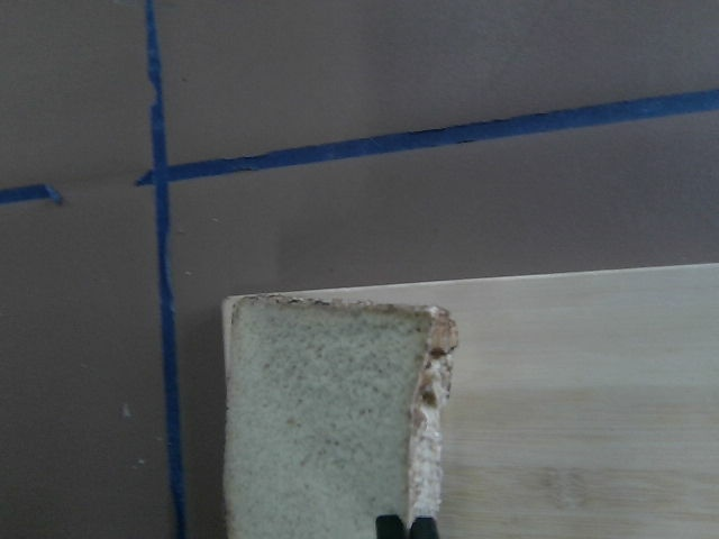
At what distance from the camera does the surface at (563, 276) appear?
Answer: 259 mm
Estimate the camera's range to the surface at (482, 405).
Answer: 264 mm
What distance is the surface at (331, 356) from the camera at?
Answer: 201 mm
